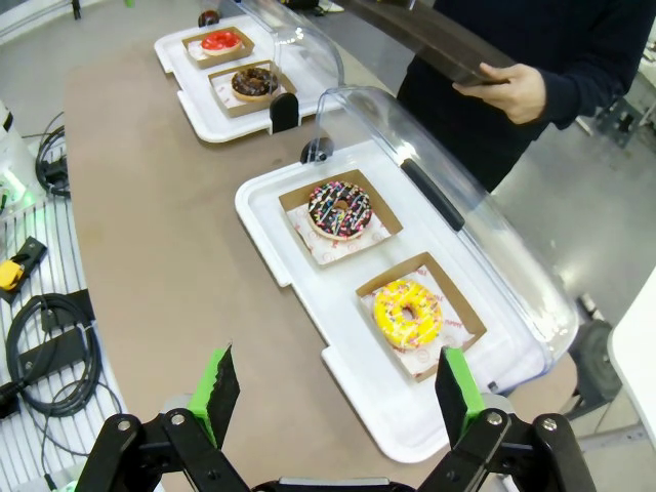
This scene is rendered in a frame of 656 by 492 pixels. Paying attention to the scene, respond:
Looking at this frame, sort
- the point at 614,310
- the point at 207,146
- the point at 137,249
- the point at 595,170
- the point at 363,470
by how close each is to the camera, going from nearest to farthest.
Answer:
the point at 363,470, the point at 137,249, the point at 207,146, the point at 614,310, the point at 595,170

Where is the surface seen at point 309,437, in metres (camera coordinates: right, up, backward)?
(-0.022, -0.217, -0.403)

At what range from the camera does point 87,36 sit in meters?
2.328

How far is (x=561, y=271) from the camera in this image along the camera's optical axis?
1.698m

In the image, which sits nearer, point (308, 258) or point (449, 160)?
point (449, 160)

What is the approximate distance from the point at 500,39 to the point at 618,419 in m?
1.728

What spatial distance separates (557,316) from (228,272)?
1.356 feet

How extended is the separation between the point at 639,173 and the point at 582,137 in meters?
0.677

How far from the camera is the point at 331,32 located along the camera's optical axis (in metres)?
2.585

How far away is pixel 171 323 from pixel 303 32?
502mm

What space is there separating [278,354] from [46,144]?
0.800 metres

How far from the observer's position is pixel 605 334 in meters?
1.081

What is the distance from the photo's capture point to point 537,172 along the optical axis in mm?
2056

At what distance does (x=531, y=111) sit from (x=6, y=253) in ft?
3.338

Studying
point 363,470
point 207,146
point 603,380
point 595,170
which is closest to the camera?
point 363,470

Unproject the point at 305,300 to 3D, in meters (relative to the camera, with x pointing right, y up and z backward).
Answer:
(-0.028, -0.060, -0.473)

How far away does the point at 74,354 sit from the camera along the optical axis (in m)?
0.522

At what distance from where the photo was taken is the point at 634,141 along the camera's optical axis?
2579 mm

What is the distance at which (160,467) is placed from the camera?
0.090m

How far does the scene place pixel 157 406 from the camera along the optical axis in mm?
396

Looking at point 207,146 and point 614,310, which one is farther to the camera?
point 614,310

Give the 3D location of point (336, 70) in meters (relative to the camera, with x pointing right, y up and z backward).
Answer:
(0.016, 0.342, -0.633)

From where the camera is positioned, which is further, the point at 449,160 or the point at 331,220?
the point at 331,220
